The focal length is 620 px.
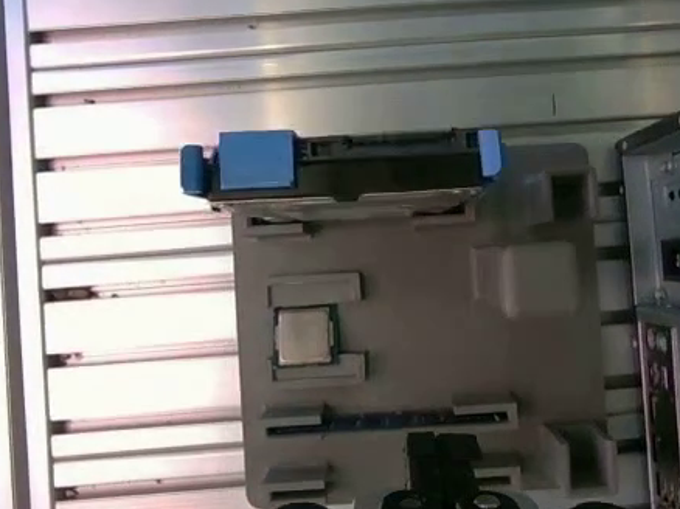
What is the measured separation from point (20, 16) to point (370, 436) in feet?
1.098

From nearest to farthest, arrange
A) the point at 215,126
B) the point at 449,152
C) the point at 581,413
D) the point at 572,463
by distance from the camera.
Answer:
the point at 449,152 < the point at 572,463 < the point at 581,413 < the point at 215,126

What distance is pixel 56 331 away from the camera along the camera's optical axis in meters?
0.392

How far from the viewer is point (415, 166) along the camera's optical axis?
22.1cm

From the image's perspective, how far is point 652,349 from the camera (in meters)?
0.337

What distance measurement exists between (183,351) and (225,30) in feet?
0.656

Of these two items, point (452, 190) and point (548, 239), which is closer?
point (452, 190)

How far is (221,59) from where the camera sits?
1.263ft

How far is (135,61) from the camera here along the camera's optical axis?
1.283 ft

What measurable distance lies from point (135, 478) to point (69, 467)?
41 millimetres

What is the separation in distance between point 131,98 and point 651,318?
33.9cm

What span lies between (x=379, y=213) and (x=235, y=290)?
10.5 centimetres

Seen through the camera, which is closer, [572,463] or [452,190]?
[452,190]

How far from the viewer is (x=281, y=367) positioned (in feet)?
1.191

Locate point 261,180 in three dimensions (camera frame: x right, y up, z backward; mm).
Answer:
(-27, 26, -220)

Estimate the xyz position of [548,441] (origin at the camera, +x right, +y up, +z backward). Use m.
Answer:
(0.120, -0.108, -0.348)

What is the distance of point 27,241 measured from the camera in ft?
1.289

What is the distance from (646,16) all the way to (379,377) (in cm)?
28.0

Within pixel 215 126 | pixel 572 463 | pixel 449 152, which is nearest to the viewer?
pixel 449 152

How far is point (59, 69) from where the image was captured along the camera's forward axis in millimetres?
394

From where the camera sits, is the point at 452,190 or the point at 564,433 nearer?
the point at 452,190

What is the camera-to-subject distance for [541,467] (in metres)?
0.362

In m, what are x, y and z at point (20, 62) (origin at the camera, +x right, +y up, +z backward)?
(-0.196, 0.119, -0.392)
